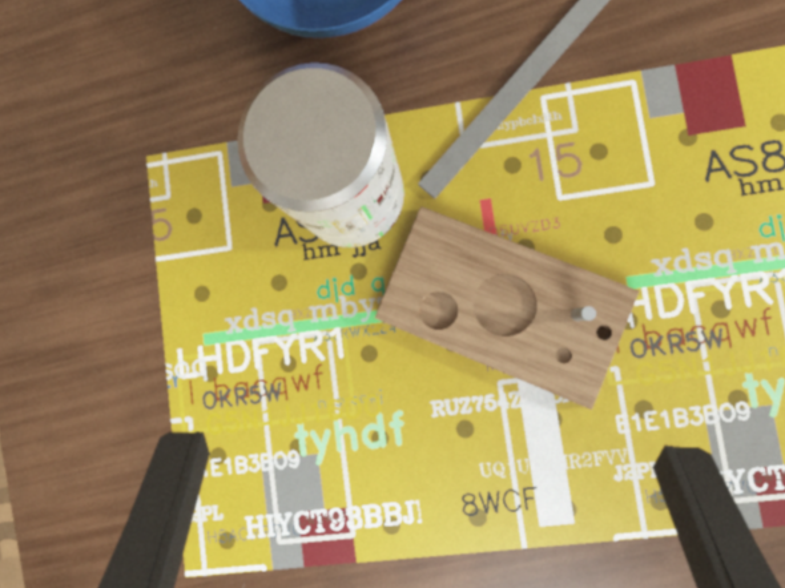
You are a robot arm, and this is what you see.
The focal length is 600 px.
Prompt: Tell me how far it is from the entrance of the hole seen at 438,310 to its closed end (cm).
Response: Roughly 0.6cm

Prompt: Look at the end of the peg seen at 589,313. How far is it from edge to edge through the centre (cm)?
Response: Roughly 0.7cm

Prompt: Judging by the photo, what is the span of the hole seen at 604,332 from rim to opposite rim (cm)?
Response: Roughly 0.9cm

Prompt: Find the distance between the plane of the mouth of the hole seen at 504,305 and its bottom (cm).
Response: Roughly 0.4cm

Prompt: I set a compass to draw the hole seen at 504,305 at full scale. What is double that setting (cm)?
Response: Roughly 3.6cm

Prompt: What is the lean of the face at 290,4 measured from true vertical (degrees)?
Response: Roughly 51 degrees

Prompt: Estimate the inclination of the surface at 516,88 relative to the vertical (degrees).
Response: Roughly 89 degrees

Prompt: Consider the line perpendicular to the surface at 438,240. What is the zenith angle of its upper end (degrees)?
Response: Roughly 0 degrees

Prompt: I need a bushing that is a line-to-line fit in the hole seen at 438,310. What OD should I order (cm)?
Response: Roughly 2.3cm

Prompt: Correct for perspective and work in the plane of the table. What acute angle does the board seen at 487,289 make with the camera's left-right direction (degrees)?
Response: Roughly 23 degrees

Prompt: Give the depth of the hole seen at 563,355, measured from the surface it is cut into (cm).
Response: Roughly 0.4cm

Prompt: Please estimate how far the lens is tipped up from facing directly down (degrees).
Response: Roughly 6 degrees

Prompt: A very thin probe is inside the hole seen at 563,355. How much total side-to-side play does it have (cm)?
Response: Roughly 0.9cm

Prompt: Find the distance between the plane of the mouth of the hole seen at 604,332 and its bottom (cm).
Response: Roughly 1.0cm

